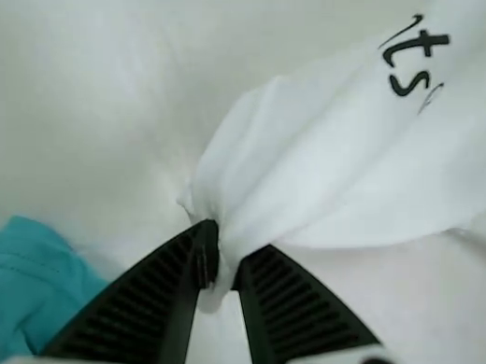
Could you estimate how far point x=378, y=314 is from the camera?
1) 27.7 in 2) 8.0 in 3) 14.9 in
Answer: 2
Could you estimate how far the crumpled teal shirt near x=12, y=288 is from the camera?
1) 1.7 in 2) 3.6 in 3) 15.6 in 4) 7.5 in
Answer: 4
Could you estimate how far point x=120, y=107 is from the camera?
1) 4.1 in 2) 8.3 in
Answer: 2
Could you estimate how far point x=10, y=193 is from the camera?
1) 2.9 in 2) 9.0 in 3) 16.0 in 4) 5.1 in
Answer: 2
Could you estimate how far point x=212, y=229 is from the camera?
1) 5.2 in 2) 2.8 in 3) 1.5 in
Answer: 1
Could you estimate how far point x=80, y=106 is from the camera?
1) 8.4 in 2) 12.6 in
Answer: 1
